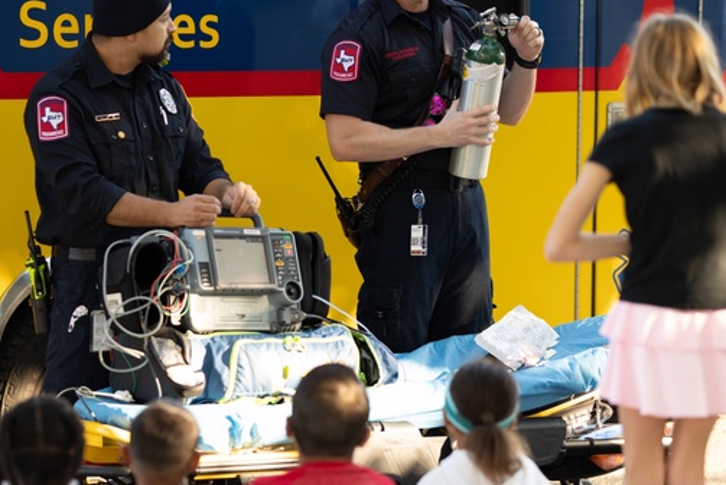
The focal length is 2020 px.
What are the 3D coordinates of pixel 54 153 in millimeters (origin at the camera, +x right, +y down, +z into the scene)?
(-927, -266, 6119)

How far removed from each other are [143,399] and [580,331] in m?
1.67

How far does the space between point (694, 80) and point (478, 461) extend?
3.55 feet

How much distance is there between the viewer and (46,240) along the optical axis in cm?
628

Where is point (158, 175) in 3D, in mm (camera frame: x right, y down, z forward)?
(-643, -210, 6385)

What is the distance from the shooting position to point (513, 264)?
7.55 meters

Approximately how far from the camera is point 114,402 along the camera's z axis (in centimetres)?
601

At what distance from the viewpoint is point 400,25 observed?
22.1 feet

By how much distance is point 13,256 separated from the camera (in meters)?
6.74

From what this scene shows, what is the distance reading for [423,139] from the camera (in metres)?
6.55

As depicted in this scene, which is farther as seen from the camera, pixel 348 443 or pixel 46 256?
pixel 46 256

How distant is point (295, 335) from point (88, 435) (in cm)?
72

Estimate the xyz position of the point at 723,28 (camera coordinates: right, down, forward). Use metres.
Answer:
(1.42, -0.84, 7.90)

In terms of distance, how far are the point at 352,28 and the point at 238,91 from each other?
1.84ft

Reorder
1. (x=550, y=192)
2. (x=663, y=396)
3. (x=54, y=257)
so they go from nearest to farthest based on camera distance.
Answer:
1. (x=663, y=396)
2. (x=54, y=257)
3. (x=550, y=192)

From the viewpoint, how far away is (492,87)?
6.59 metres

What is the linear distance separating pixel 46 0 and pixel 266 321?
136 centimetres

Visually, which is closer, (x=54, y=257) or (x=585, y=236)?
(x=585, y=236)

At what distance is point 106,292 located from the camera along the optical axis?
6012 millimetres

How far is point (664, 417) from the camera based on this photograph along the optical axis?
478 centimetres

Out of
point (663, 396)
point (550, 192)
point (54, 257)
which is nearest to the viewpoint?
point (663, 396)

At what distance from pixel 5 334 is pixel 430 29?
5.79 feet

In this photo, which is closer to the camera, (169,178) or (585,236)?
(585,236)
